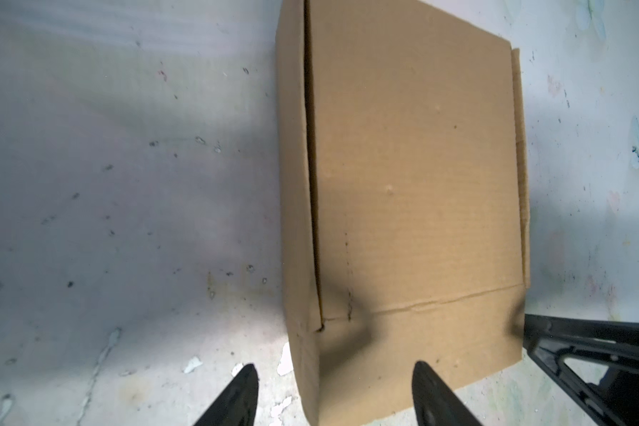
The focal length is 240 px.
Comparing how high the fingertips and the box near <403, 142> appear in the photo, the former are lower.
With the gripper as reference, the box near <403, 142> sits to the right.
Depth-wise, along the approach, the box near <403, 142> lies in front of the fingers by 2.6 in.
